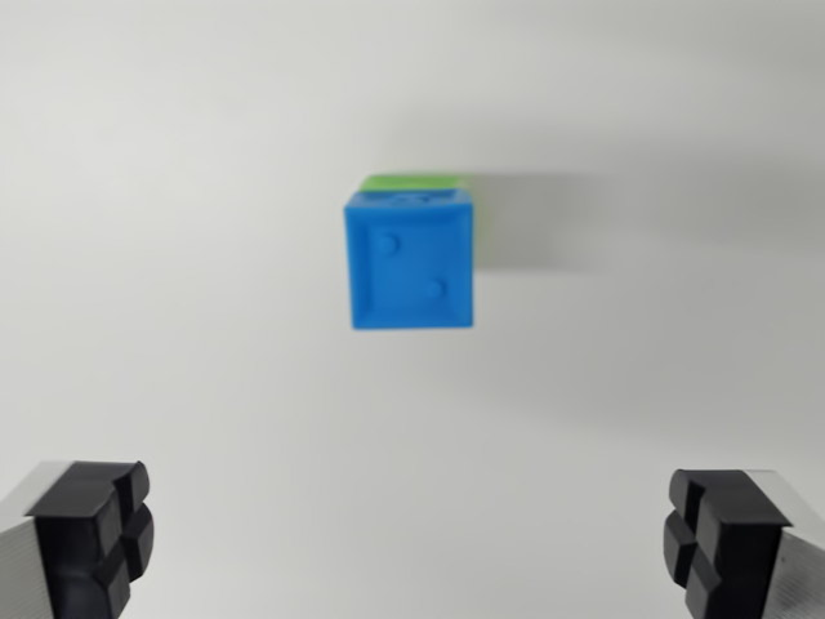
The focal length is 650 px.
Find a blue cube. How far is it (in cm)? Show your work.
Position in the image: (407, 237)
Opposite edges: (408, 191), (411, 327)
Apparent size = √((411 − 408)² + (327 − 191)²) = 136 px
Physical size ≈ 6.2 cm
Distance = focal length × physical size ÷ apparent size = 650 × 6.2 ÷ 136 = 29.6 cm
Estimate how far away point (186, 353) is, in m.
0.395
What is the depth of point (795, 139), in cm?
36.0
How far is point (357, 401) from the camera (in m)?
0.404
